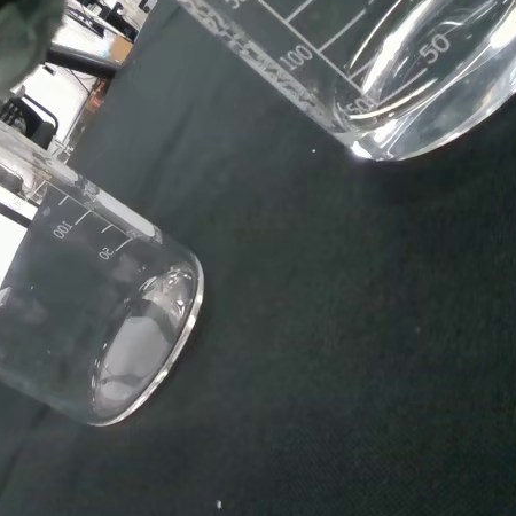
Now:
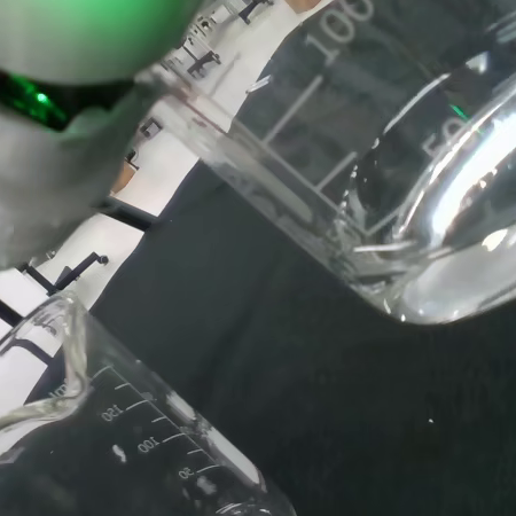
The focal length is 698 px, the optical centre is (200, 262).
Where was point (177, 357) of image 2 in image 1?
[133, 181]
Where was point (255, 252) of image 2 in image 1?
[200, 67]
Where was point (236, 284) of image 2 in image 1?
[183, 101]
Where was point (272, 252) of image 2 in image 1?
[213, 61]
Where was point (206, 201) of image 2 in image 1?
[162, 33]
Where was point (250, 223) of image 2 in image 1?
[197, 40]
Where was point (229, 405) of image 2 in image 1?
[173, 207]
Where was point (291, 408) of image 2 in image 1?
[221, 193]
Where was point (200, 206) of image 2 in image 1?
[156, 41]
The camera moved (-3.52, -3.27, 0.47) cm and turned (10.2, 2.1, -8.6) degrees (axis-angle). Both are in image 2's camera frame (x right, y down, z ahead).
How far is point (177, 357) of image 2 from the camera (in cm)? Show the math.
Same point in image 1: (133, 181)
Lens distortion: small
With the camera's turn undone = (133, 181) rotated by (-10.2, -2.1, 8.6) degrees = (111, 294)
Disparity in x = 111 - 177 = -66 px
Pixels from centre = 111 - 200 = -89 px
Depth = (focal length * move right - pixels from centre * move ahead) / disparity = (698 * (-3.52) - (-89) * 0.47) / (-66) = (-2456.96 - (-41.83)) / (-66) = -2415.13 / (-66) = 36.6 cm
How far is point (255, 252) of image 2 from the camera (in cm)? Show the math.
Same point in image 1: (200, 67)
Lens distortion: small
With the camera's turn undone = (200, 67) rotated by (-10.2, -2.1, 8.6) degrees = (194, 196)
Disparity in x = 194 - 255 = -61 px
Pixels from centre = 194 - 200 = -6 px
Depth = (focal length * move right - pixels from centre * move ahead) / disparity = (698 * (-3.52) - (-6) * 0.47) / (-61) = (-2456.96 - (-2.82)) / (-61) = -2454.14 / (-61) = 40.2 cm
